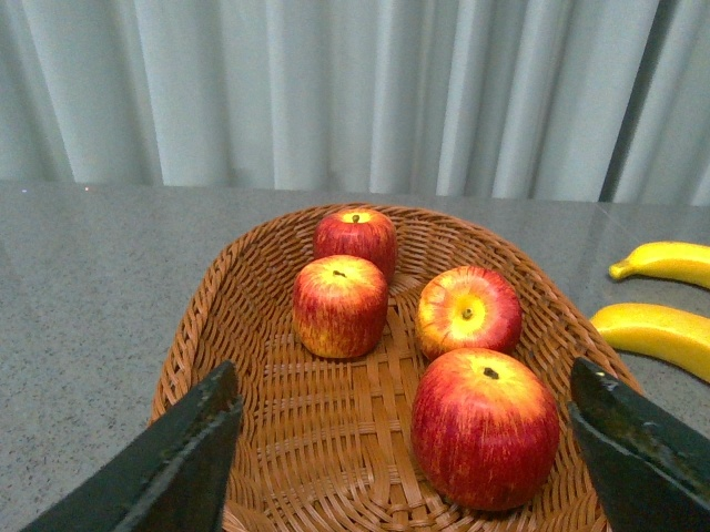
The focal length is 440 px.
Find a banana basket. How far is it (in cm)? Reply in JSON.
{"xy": [324, 462], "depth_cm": 23.8}
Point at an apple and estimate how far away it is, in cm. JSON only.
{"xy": [484, 412], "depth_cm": 19.0}
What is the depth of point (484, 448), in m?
0.188
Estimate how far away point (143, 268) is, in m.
0.444
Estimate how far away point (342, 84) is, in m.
0.620
